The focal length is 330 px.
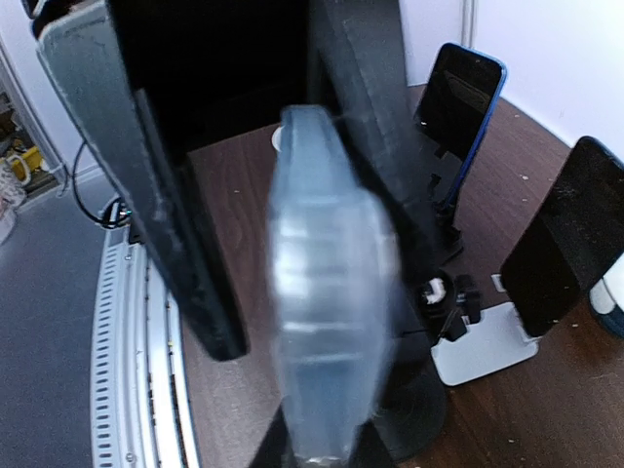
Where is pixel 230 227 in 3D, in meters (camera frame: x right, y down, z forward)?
(-0.118, -0.006, 0.446)

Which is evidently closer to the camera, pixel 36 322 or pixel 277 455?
pixel 277 455

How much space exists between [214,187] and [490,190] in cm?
42.5

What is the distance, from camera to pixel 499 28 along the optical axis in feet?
1.883

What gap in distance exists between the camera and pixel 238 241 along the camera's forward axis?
1.400ft

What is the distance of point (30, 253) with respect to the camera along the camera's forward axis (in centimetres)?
46.4

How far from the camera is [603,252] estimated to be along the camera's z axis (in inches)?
5.96

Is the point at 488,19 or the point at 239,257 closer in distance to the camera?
the point at 239,257

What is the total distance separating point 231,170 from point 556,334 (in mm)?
523

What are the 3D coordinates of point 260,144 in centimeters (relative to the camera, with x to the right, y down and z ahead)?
(-10.0, -15.7, 57.8)

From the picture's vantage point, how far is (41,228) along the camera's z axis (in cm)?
51.2

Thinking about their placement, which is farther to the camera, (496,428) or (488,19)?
(488,19)

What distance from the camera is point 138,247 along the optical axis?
17.20 inches

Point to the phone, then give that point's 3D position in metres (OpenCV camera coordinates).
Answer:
(460, 102), at (0.122, -0.109, 0.248)

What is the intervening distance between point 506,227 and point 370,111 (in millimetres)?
409

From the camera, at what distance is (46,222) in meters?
0.521

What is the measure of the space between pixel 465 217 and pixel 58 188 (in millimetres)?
818

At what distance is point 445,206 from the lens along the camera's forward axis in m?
0.284
